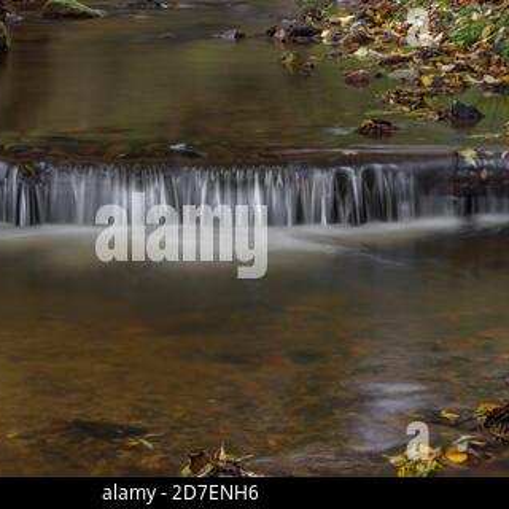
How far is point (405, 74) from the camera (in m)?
15.61
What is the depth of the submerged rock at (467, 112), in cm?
1271.1
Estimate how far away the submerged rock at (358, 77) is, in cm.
1543.8
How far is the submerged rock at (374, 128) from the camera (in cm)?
1206.2
